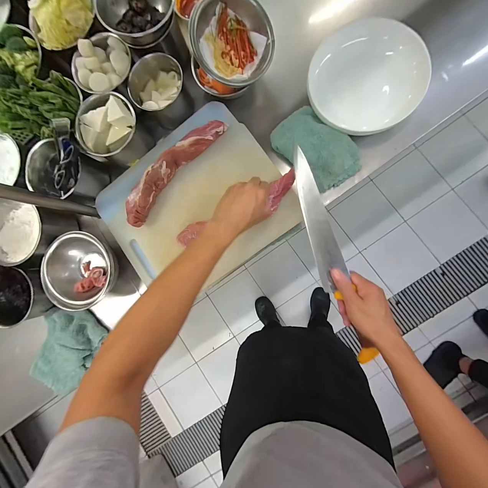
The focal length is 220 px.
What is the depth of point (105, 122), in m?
0.443
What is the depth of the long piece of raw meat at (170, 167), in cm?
47.3
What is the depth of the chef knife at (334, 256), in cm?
40.2
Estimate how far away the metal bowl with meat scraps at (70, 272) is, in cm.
51.4
